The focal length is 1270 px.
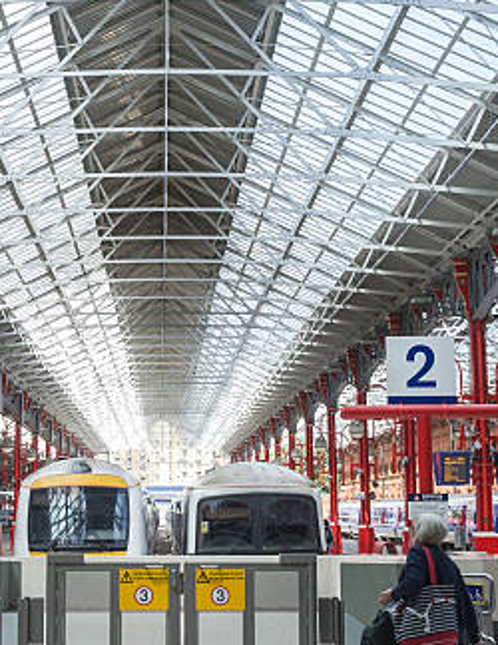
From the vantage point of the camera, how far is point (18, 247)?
135 ft

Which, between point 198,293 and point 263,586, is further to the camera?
point 198,293

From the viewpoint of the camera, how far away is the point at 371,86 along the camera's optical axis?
26962 millimetres

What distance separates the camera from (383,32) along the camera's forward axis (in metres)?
23.2

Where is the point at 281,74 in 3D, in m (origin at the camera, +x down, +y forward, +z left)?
(-4.37, 22.42, -0.58)

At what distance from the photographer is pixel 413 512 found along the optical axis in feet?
59.1

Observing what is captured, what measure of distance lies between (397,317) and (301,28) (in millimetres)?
20418

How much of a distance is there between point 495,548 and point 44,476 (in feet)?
33.0

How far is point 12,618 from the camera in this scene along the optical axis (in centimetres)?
1201

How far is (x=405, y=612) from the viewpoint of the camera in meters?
9.01

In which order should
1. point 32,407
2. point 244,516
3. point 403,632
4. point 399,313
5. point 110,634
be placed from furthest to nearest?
point 32,407 > point 399,313 > point 244,516 > point 110,634 > point 403,632

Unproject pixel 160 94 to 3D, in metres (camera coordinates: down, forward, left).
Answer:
(-5.99, 33.19, 2.32)

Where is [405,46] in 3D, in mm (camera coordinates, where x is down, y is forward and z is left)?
(-5370, 24882, -3036)

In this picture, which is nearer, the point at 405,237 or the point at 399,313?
the point at 405,237

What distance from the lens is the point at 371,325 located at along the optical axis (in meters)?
50.1

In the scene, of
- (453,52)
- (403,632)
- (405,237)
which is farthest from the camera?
(405,237)

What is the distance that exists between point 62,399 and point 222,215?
126ft

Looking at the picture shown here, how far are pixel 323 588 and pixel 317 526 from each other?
27.1 ft

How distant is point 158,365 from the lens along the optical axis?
74114mm

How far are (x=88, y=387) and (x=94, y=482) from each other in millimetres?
54425

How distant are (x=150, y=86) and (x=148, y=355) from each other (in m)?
39.5

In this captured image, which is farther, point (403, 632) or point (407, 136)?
point (407, 136)

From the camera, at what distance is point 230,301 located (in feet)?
171
